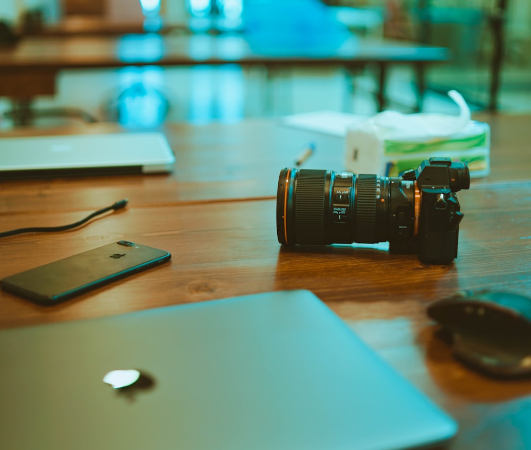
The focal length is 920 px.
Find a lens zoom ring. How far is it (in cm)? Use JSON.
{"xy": [310, 206], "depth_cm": 101.7}
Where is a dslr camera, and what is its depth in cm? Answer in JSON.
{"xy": [375, 208], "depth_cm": 101.2}
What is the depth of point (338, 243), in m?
1.048
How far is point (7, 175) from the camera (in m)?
1.347
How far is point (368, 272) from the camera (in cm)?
98.9
